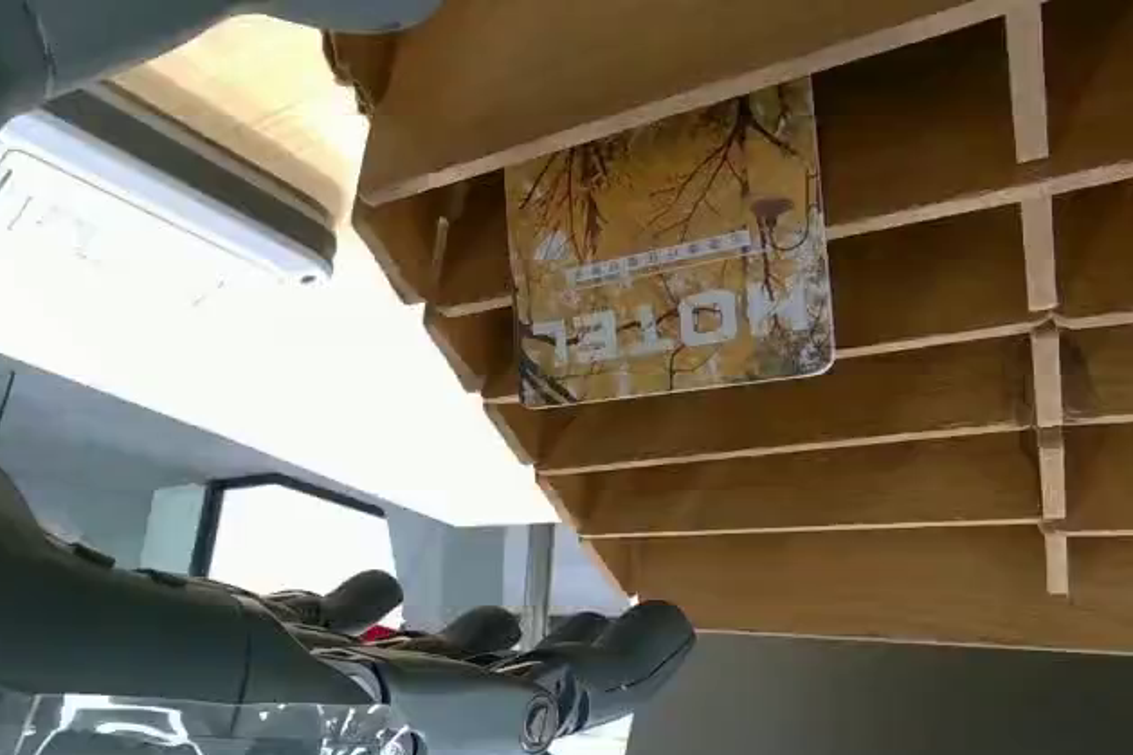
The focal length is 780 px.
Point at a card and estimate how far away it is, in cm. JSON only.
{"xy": [669, 253], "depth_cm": 12.4}
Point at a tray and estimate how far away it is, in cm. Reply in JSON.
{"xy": [879, 469], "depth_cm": 16.3}
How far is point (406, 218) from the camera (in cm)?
14.9
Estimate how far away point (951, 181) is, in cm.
10.5
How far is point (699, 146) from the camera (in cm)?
12.2
